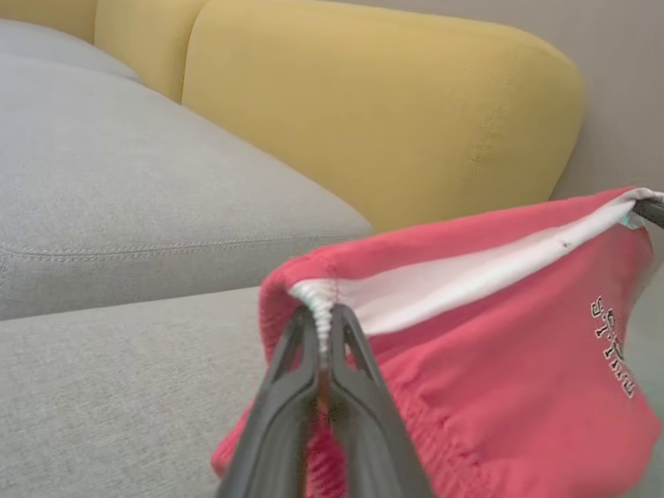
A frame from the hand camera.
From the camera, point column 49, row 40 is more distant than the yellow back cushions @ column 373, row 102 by 84 centimeters.
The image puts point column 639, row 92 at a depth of 74 centimeters.
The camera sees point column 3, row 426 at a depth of 15 centimeters.
